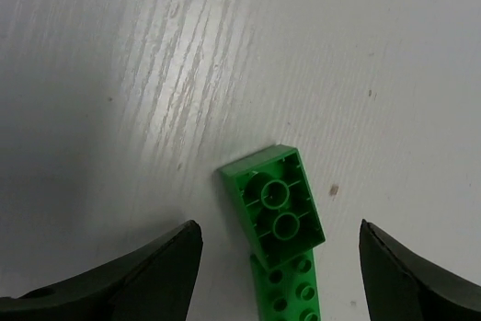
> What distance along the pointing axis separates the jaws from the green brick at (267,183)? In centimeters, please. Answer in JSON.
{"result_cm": 1.6}
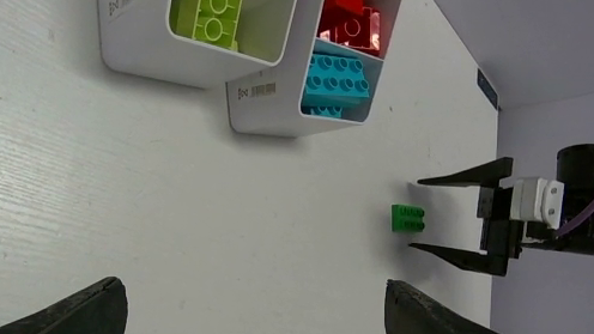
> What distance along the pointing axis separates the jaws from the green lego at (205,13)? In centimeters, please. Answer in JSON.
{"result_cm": 20.5}
